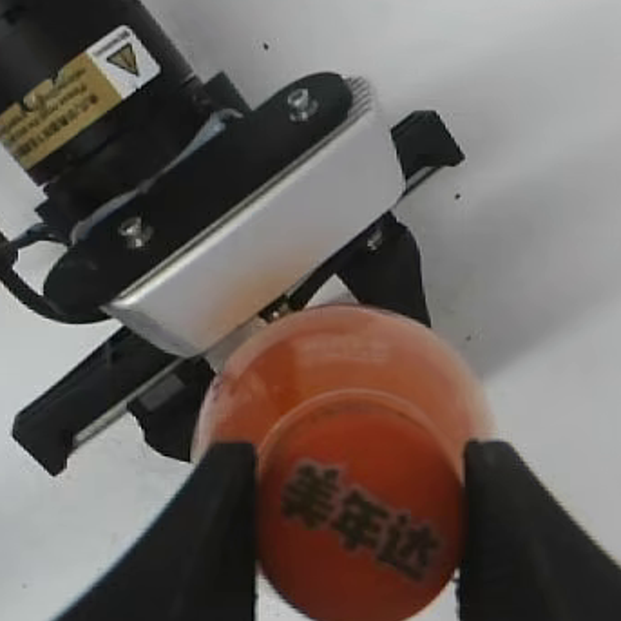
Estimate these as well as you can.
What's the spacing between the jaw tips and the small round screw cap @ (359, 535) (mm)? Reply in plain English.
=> The gap between the jaw tips and the small round screw cap @ (359, 535) is about 9 millimeters.
